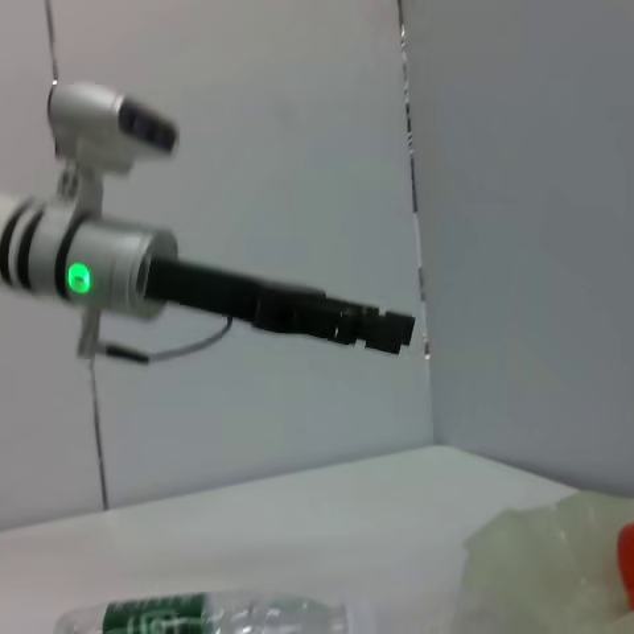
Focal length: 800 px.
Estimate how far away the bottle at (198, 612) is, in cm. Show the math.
Real size ≈ 17.9 cm
Opposite edges: (68, 612), (363, 612)
Apparent size = 363 - 68 = 295 px
Distance from the camera = focal length * real size / apparent size = 800 * 17.9 / 295 = 48.5 cm
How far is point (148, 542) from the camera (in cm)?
75.1
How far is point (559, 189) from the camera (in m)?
0.79
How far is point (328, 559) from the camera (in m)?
0.67
